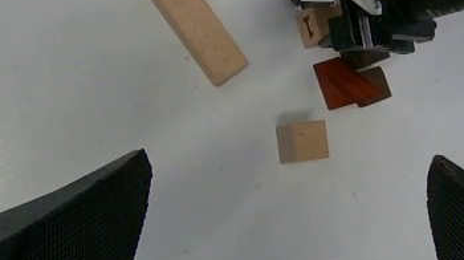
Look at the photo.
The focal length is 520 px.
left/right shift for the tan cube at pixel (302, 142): Right by 0.2 centimeters.
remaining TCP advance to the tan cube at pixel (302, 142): 14.6 centimeters.
